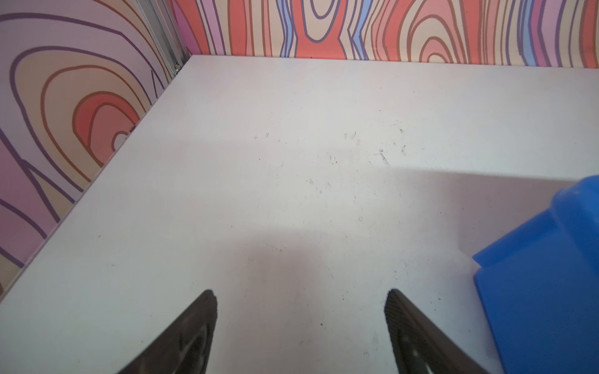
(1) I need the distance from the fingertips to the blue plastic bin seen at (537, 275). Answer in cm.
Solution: 12.3 cm
